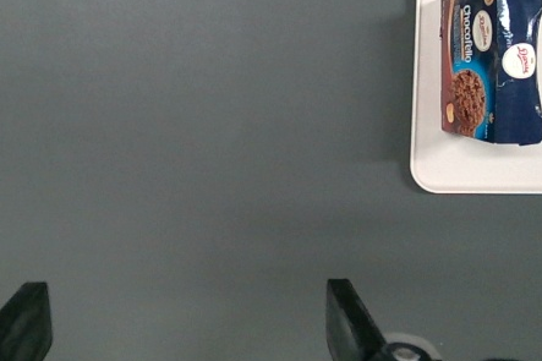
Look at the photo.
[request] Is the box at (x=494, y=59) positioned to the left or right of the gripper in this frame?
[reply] right
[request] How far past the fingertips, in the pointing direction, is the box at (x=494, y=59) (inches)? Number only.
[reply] 11.3
